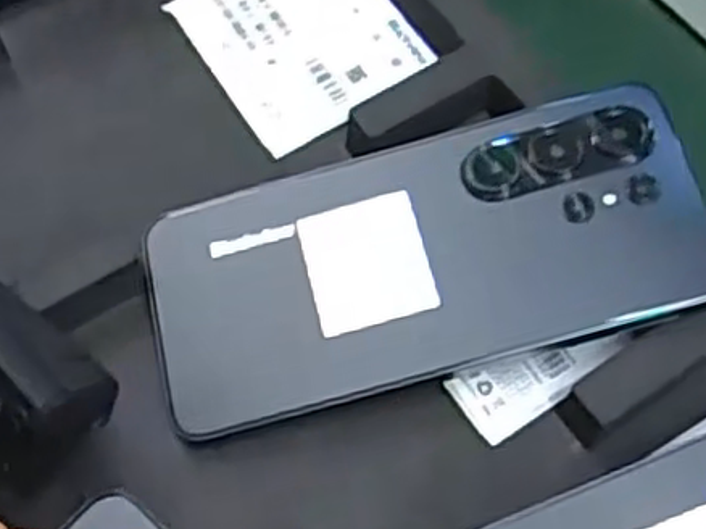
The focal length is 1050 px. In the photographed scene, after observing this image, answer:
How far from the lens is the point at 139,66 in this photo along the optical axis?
1.266 ft

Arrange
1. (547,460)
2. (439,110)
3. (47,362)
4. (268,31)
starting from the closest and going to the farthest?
(47,362), (547,460), (439,110), (268,31)

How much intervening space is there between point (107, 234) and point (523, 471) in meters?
0.15

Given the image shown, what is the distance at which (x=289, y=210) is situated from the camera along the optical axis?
0.33 m

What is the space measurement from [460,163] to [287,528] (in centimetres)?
12.2

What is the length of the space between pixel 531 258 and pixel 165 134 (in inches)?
5.51

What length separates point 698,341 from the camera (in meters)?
0.30

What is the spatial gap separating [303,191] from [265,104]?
0.05 meters

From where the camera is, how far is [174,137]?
36.9 centimetres

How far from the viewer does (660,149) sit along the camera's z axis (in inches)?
12.62

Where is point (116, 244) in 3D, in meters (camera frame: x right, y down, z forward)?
(-0.075, -0.006, 0.334)

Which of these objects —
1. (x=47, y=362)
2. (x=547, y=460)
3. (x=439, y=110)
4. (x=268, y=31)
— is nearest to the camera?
(x=47, y=362)

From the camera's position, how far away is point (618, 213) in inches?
12.46

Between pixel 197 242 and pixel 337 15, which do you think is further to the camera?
pixel 337 15

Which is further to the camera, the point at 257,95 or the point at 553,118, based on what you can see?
the point at 257,95

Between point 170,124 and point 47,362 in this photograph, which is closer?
point 47,362

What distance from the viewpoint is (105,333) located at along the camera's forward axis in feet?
1.09

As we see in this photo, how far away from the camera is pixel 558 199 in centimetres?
32.1

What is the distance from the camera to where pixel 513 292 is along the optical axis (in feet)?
1.02

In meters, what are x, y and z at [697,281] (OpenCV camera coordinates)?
(0.098, 0.005, 0.300)

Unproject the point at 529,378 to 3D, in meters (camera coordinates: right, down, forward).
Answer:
(0.054, 0.035, 0.322)

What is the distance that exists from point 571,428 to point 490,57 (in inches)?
5.18

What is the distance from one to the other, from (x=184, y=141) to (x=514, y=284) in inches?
5.17
